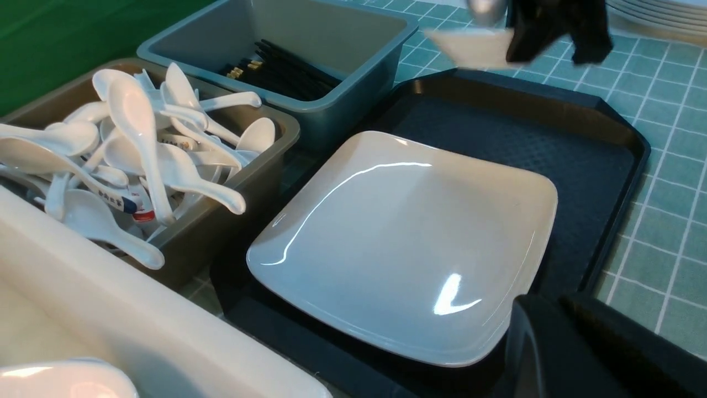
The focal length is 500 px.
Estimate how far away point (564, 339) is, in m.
0.10
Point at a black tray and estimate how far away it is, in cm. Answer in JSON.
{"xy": [536, 127], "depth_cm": 59.4}
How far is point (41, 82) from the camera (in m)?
0.57
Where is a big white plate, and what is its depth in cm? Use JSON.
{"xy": [399, 250], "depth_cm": 47.3}
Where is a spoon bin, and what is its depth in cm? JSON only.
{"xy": [190, 241], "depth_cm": 42.8}
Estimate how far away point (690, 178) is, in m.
0.52
